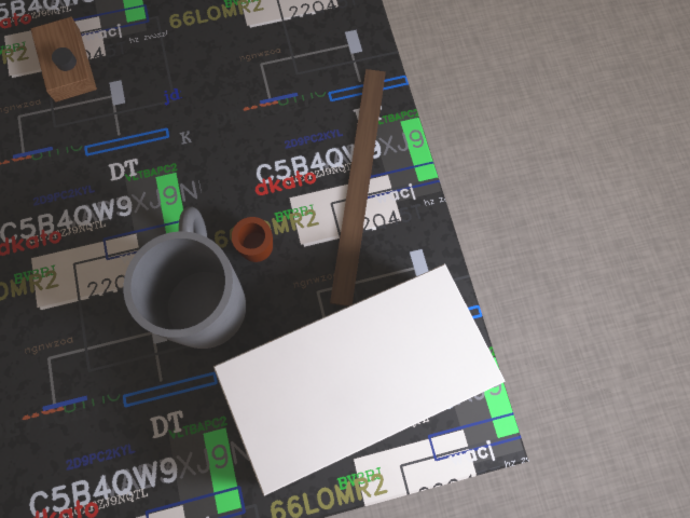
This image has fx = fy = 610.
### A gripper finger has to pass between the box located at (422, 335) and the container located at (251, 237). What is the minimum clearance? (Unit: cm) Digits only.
7.1

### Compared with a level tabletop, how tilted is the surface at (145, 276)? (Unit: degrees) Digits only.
88

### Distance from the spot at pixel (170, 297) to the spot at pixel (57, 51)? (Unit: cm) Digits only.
22.9

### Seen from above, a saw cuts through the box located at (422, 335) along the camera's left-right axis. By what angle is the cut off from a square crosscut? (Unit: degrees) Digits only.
64

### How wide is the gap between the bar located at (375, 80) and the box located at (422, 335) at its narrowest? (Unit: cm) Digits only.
1.0

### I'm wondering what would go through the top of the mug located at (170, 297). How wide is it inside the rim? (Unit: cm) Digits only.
6.1

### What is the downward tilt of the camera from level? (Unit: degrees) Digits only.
74

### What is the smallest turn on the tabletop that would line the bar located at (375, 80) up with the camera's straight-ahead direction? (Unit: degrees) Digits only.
6

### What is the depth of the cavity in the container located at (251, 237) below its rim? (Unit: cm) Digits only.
2.0

